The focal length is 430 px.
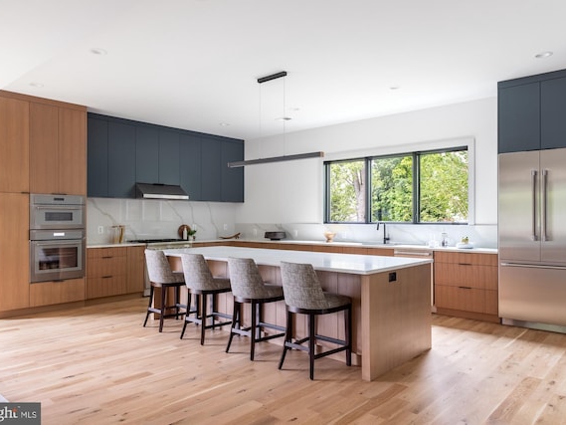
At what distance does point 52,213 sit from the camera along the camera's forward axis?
18.3 ft

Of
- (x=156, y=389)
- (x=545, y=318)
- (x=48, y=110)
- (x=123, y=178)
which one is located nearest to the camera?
(x=156, y=389)

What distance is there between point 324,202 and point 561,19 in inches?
179

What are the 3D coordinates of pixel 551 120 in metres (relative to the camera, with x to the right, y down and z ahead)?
(2.84, -0.97, 4.49)

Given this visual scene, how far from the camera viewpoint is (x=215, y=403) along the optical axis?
283cm

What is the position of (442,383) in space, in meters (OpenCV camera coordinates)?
(1.16, 1.25, 3.11)

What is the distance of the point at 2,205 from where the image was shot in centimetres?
520

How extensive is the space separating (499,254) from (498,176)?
2.87ft

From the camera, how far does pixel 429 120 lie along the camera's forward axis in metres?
6.09

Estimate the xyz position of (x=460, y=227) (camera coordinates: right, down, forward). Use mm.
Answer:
(2406, 203, 5791)

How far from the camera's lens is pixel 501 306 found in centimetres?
477

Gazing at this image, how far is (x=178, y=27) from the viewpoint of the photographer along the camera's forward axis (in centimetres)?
345

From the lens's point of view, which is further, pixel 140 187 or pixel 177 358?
pixel 140 187

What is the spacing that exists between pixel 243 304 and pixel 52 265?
2.79 m

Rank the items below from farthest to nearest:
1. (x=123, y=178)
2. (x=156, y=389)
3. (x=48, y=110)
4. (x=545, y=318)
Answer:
(x=123, y=178) → (x=48, y=110) → (x=545, y=318) → (x=156, y=389)

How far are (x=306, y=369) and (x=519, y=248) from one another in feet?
9.21

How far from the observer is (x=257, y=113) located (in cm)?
633

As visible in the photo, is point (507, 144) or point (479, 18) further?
point (507, 144)

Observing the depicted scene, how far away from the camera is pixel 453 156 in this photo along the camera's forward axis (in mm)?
5971

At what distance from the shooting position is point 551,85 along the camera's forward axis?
14.8ft

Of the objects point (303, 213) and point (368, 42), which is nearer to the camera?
point (368, 42)

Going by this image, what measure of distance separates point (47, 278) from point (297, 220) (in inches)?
157

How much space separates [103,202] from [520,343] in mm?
5882
